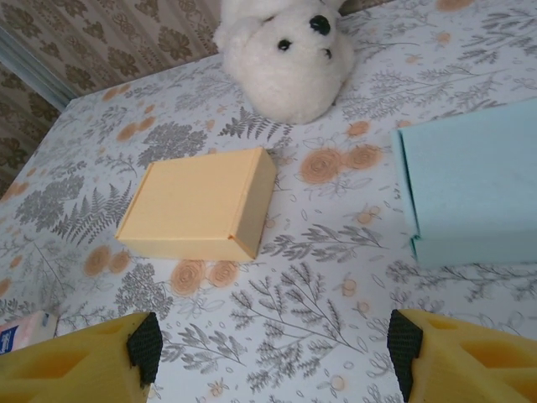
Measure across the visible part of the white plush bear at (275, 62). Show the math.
Actual span ≈ 14.6 cm
Opposite edges: (223, 62), (353, 62)
Span in pixels = 353 - 223 = 130 px
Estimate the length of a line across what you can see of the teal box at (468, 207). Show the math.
Actual span ≈ 10.9 cm
Opposite edges: (464, 115), (471, 262)
Span in pixels = √((471 - 464)² + (262 - 115)²) = 147 px
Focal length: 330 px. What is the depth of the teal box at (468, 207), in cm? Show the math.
Depth = focal length × actual span / span in pixels = 330 × 10.9 / 147 = 24.5 cm
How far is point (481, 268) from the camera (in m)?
0.22
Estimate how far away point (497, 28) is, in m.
0.34
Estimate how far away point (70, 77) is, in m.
0.74
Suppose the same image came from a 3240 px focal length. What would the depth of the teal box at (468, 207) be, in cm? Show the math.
Depth = focal length × actual span / span in pixels = 3240 × 10.9 / 147 = 240.2 cm
